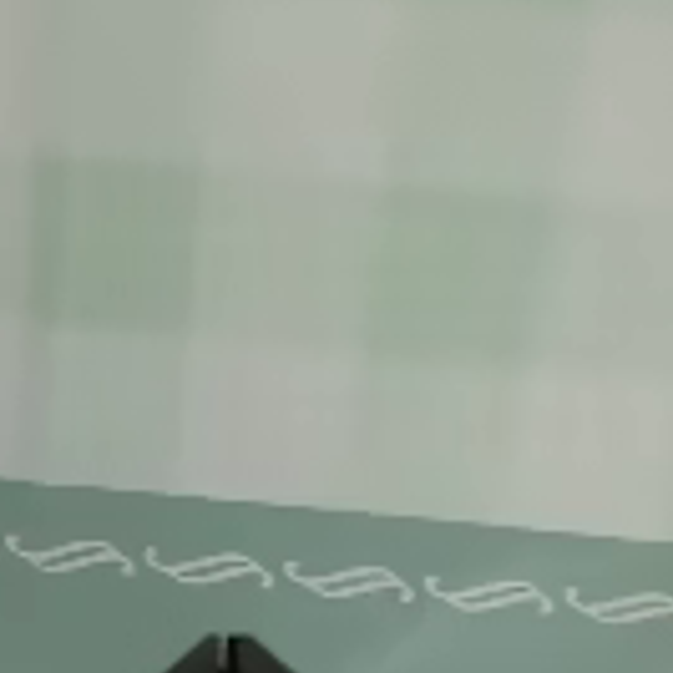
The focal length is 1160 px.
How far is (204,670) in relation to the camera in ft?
0.56

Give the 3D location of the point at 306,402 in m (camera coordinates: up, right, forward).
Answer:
(-0.017, -0.008, 0.299)

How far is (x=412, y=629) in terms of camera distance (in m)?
0.32

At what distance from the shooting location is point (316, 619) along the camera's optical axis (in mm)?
314

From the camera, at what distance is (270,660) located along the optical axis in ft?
0.58

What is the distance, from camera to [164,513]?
308 millimetres

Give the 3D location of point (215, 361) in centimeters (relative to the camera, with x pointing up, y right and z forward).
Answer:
(-0.6, -3.1, 29.9)

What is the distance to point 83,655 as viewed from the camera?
0.31m

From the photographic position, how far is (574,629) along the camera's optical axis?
1.040 ft

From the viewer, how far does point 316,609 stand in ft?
1.03

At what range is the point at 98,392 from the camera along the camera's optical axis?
29.6 centimetres
